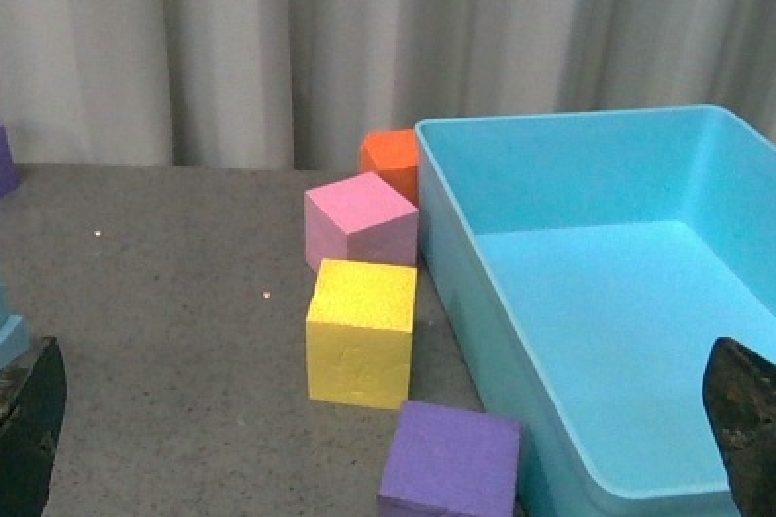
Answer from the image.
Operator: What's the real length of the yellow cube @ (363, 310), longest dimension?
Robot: roughly 8.3cm
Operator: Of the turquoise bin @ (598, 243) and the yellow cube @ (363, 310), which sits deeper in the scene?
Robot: the turquoise bin
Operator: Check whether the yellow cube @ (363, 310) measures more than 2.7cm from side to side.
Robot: yes
